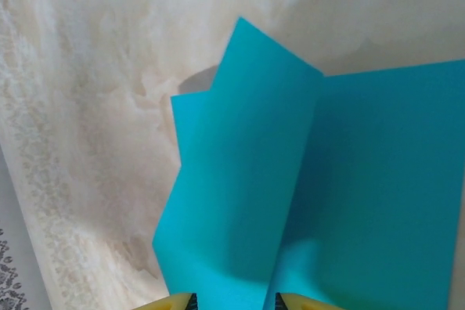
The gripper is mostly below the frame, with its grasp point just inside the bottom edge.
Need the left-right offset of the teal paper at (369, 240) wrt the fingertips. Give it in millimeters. About 35 mm right.
